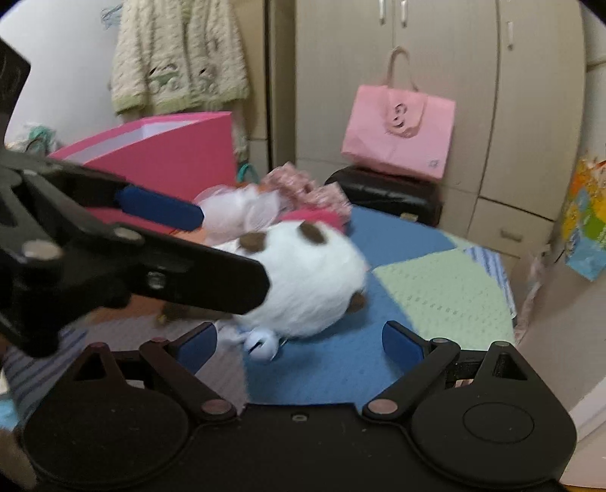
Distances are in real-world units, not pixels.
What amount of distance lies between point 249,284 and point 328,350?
0.102m

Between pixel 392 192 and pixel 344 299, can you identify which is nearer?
pixel 344 299

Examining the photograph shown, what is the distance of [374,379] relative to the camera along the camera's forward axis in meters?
0.155

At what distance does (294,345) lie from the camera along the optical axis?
0.177m

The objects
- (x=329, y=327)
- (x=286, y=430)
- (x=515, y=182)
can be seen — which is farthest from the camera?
(x=515, y=182)

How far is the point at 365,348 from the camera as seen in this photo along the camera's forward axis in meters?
0.174

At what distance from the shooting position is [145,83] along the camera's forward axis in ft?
2.370

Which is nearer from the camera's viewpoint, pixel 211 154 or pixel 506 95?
pixel 211 154

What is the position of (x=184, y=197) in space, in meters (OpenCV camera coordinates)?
(-0.129, -0.073, 0.297)

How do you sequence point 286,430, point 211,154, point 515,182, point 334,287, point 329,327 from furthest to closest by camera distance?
point 515,182, point 211,154, point 329,327, point 334,287, point 286,430

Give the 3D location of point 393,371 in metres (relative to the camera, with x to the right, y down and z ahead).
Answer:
(0.059, 0.068, 0.160)

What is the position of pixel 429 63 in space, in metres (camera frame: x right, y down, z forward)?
(0.414, -0.627, 0.660)

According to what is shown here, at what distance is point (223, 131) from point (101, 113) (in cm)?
138.9

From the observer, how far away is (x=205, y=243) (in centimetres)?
26.2

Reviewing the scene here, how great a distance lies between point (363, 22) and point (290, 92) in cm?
52.0

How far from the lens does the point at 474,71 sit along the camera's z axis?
604 mm

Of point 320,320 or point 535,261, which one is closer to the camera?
point 320,320

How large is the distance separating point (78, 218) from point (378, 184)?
81.7 centimetres

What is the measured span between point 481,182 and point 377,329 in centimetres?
88.9

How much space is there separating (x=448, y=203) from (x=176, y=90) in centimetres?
106.0

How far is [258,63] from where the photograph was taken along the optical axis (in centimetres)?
99.0

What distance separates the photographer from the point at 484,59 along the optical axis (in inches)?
22.12

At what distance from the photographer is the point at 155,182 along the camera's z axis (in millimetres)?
249
